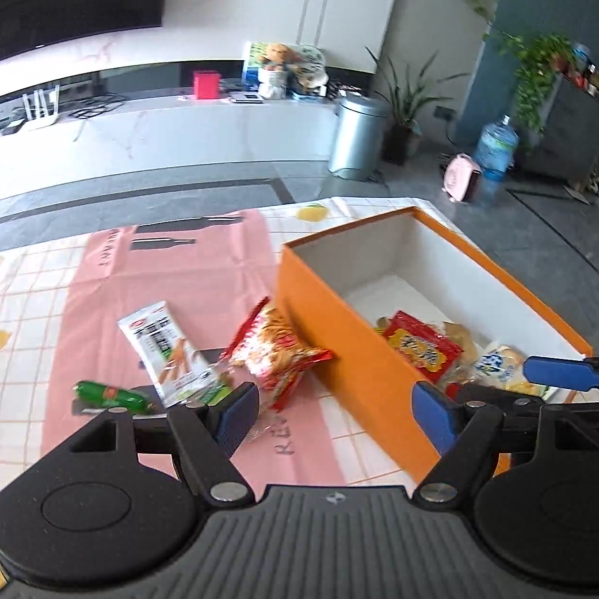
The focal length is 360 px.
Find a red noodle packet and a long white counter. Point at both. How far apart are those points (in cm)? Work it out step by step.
Red noodle packet: at (280, 352), depth ≈ 31.9 cm
Long white counter: at (143, 128), depth ≈ 127.9 cm
Difference across the image ≈ 115.1 cm
Depth difference = 127.9 − 31.9 = 96.0 cm
Distance = √(difference across the image² + depth difference²) = √(115.1² + 96.0²) = 149.9 cm
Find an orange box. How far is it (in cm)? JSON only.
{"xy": [356, 367], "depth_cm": 30.6}
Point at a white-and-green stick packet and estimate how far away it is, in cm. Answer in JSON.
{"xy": [164, 352], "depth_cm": 34.0}
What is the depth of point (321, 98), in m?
1.633
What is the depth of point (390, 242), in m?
0.465
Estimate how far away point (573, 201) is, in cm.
255.0
